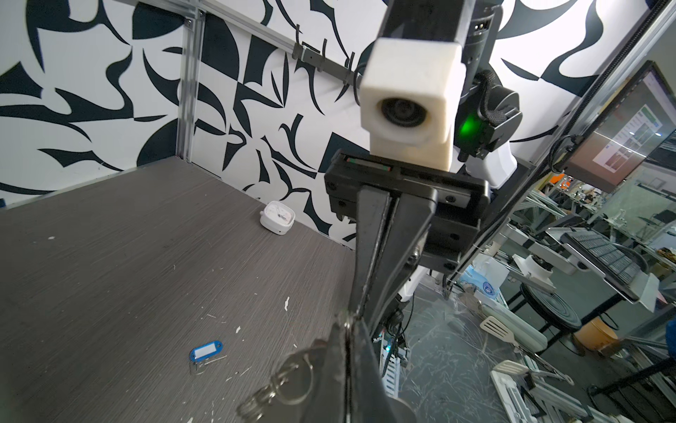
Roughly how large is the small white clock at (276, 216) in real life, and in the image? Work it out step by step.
Physical size ~ 9.2 cm
Edges: (264, 209), (291, 226)
Apparent size = sqrt((291 - 264)**2 + (226 - 209)**2) = 32 px
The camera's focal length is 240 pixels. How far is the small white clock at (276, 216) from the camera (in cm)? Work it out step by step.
Depth = focal length * physical size / apparent size = 240 * 9.2 / 32 = 69.0 cm
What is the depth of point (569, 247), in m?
0.497
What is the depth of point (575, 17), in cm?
51.9
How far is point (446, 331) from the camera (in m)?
0.667
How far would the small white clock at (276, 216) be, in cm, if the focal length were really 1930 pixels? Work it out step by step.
Depth = focal length * physical size / apparent size = 1930 * 9.2 / 32 = 554.9 cm
